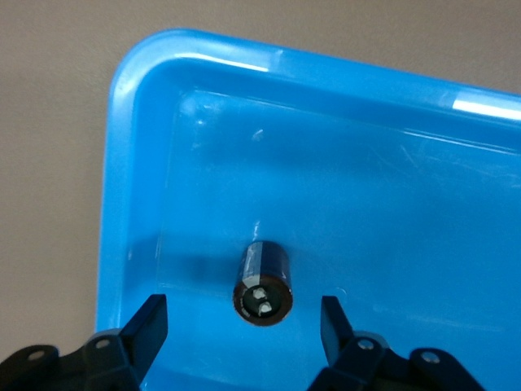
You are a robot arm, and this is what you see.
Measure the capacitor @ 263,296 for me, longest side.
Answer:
48 millimeters
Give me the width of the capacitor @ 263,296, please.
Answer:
26 millimeters
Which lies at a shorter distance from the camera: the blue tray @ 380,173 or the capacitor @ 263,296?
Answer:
the capacitor
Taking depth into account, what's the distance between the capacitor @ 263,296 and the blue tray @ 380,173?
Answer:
94 millimeters
